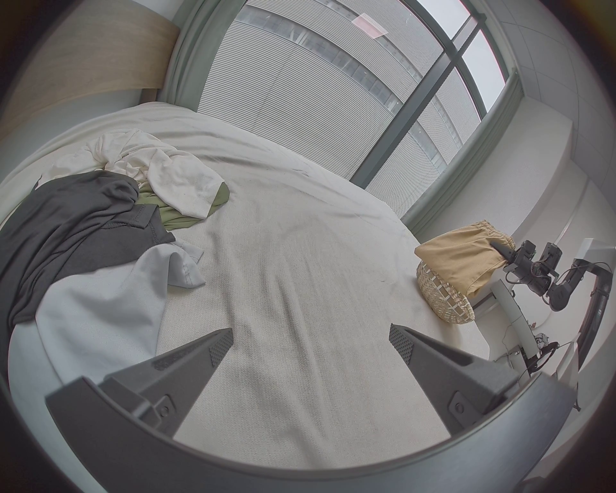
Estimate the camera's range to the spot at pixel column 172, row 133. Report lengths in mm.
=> Roughly 364 mm
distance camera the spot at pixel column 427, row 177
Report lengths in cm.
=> Roughly 136.8 cm
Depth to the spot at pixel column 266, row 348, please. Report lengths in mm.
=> Roughly 163 mm
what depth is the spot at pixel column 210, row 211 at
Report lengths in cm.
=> Roughly 25.8 cm
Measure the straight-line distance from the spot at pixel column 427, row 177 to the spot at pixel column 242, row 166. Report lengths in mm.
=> Roughly 1746 mm
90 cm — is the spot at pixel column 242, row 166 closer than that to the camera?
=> Yes
